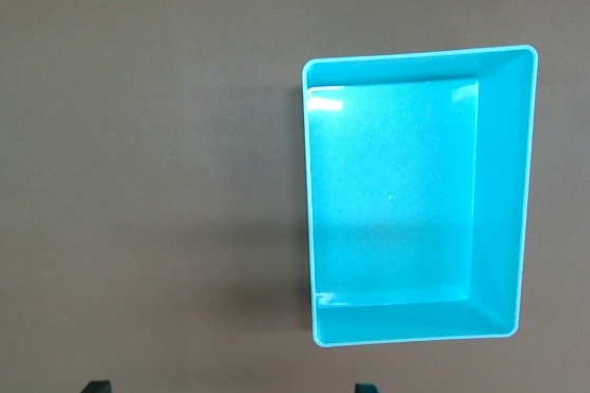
What does the blue box measure across? In cm, please. 25.1 cm.
What's the depth of the blue box in this frame? In cm, please. 53.1 cm.
